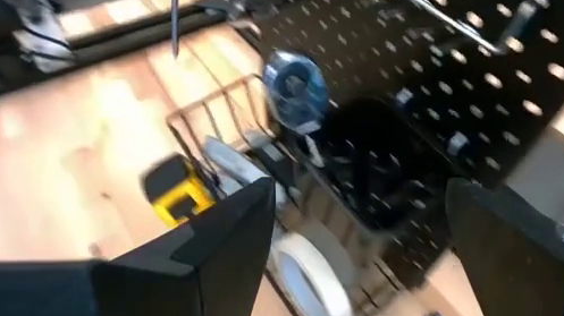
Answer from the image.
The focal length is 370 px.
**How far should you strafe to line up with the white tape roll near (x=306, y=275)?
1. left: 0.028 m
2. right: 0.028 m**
1. left: 0.028 m

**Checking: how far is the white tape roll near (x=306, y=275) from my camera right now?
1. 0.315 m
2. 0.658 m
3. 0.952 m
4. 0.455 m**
1. 0.315 m

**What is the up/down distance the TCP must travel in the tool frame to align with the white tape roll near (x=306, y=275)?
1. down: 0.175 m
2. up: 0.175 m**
1. down: 0.175 m

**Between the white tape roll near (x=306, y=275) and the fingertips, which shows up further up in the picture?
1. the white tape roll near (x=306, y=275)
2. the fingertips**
2. the fingertips

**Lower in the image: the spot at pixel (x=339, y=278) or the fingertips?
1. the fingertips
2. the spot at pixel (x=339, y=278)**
2. the spot at pixel (x=339, y=278)

